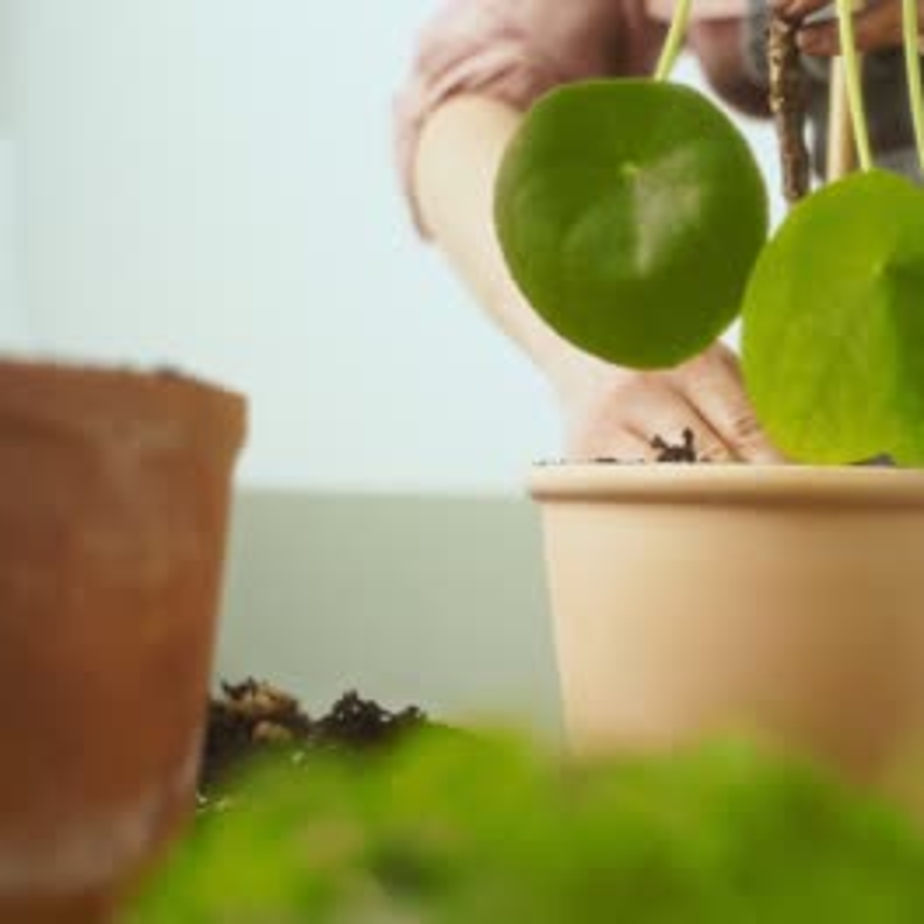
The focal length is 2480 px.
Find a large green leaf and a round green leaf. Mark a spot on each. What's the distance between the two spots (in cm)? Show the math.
Large green leaf: pixel (631, 218), depth: about 82.1 cm
Round green leaf: pixel (859, 320), depth: about 78.0 cm
Difference in the image plane: about 8.2 cm
Depth difference = 82.1 - 78.0 = 4.1 cm
Straight-line distance = sqrt(difference in the image plane^2 + depth difference^2) = sqrt(8.2^2 + 4.1^2) = 9.2 cm
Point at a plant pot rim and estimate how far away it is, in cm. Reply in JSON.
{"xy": [810, 484], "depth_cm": 77.2}
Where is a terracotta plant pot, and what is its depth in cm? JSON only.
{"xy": [803, 607], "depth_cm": 78.4}
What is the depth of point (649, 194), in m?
0.822
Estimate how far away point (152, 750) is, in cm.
64.8
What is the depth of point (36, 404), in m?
0.626
